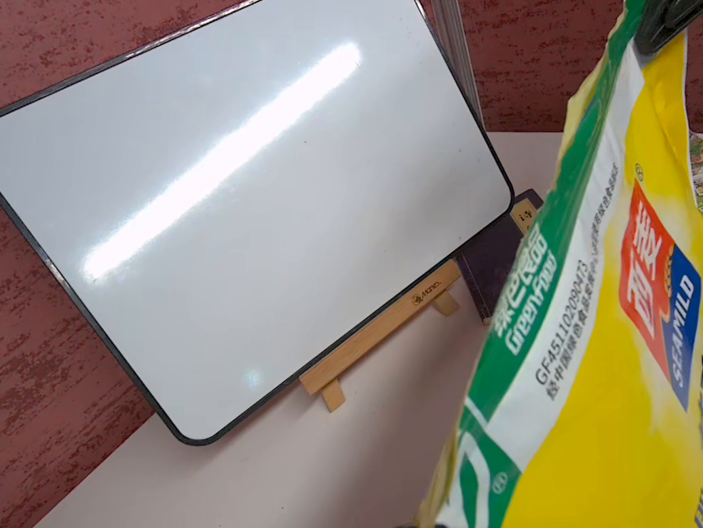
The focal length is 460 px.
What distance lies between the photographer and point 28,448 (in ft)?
1.72

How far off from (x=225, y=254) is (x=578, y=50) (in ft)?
2.01

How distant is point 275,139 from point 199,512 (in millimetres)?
331

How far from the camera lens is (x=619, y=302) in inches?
5.55

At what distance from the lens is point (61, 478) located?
0.55 metres

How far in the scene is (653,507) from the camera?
0.451 feet

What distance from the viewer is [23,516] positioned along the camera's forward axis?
530mm

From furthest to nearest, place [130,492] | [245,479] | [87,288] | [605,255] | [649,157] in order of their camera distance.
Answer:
[130,492], [245,479], [87,288], [649,157], [605,255]

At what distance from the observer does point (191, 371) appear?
423mm

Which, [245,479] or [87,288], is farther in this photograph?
[245,479]

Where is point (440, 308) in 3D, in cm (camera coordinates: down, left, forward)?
(4.6, -10.1, 50.3)

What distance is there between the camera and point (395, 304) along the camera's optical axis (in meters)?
0.46

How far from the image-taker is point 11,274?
1.607ft

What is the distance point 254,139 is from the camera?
0.45 m

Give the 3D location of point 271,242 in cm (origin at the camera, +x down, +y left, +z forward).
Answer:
(-1.8, 7.1, 44.5)

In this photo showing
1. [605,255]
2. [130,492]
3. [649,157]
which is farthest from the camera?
[130,492]

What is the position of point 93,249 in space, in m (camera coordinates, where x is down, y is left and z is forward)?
(-0.010, 0.206, 0.411)

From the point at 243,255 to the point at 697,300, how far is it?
0.36 meters

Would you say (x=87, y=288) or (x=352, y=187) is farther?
(x=352, y=187)

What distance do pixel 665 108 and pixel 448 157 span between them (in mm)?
302

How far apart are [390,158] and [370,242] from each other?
0.09m

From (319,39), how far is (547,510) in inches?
17.72

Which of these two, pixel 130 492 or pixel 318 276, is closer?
pixel 318 276
